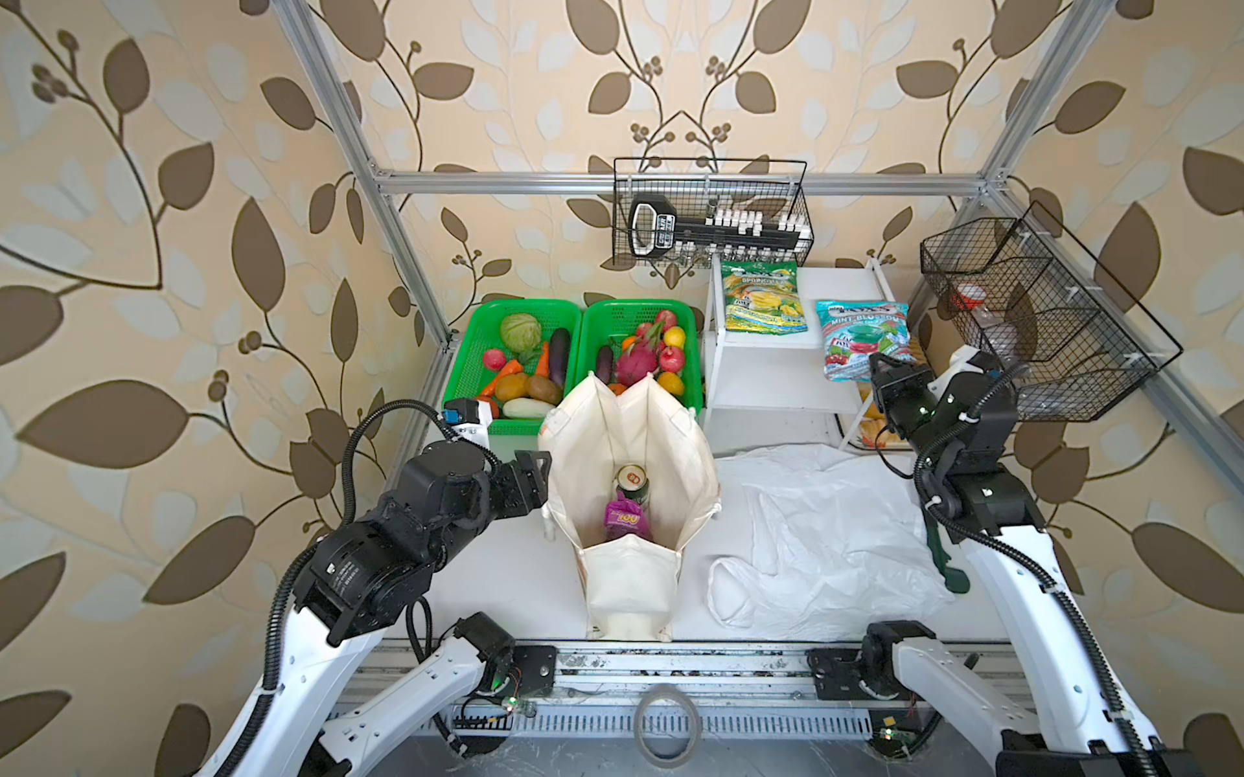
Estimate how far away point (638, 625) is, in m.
0.788
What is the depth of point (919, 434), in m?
0.566
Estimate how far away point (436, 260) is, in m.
1.090
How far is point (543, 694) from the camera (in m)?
0.729
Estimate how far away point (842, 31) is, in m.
0.754
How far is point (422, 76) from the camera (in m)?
0.808
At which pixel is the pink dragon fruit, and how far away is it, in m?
(642, 360), 1.070 m
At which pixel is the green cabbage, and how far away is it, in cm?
(521, 332), 113.0 cm
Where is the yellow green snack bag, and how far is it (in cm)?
(761, 297), 77.7 cm
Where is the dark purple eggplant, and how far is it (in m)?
(560, 341), 1.160 m
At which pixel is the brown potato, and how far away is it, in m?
(541, 389), 1.035 m
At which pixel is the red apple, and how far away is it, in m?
(672, 359), 1.082 m
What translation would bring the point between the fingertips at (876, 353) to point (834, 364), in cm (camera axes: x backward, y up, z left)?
-0.6, -1.7, 5.9
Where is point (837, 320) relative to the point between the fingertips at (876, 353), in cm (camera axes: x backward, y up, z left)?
-4.7, 5.5, 3.8
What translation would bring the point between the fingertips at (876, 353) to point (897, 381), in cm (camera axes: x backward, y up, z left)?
9.7, -4.2, 2.3
